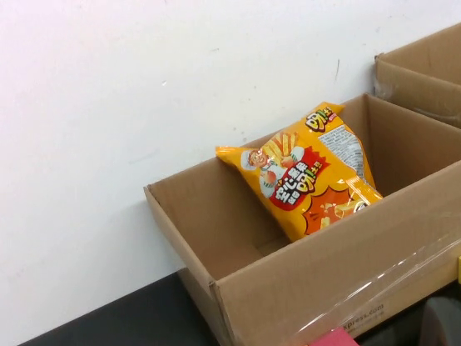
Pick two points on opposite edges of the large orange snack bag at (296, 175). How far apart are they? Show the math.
True span ≈ 13.4 cm
Endpoints: (256, 194), (361, 146)
Apparent span = sqrt((361 - 256)^2 + (194 - 146)^2) = 115 px
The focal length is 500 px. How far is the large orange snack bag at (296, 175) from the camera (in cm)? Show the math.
Distance = focal length * true span / apparent span = 500 * 13.4 / 115 = 58.3 cm
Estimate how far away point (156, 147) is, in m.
0.594
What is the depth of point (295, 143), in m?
0.566
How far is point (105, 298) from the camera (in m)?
0.646
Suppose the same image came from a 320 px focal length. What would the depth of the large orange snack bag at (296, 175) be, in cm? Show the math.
Distance = focal length * true span / apparent span = 320 * 13.4 / 115 = 37.3 cm
